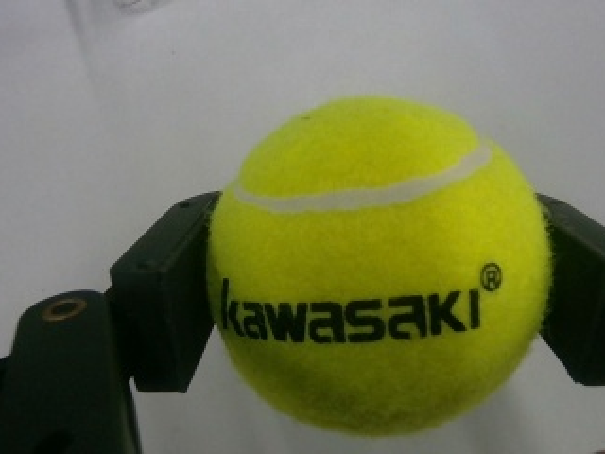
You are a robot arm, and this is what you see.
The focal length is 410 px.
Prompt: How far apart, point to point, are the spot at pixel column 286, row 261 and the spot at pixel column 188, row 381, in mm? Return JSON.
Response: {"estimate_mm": 33}

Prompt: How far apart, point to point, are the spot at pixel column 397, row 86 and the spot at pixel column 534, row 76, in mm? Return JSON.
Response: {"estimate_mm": 52}

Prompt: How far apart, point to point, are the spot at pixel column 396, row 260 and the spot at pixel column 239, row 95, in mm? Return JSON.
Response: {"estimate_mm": 133}

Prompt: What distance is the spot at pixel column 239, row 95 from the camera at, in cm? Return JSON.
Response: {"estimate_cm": 17.6}

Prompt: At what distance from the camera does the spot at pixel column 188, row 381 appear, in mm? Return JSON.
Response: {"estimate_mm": 82}

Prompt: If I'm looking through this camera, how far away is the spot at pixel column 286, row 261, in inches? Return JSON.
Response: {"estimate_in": 2.8}

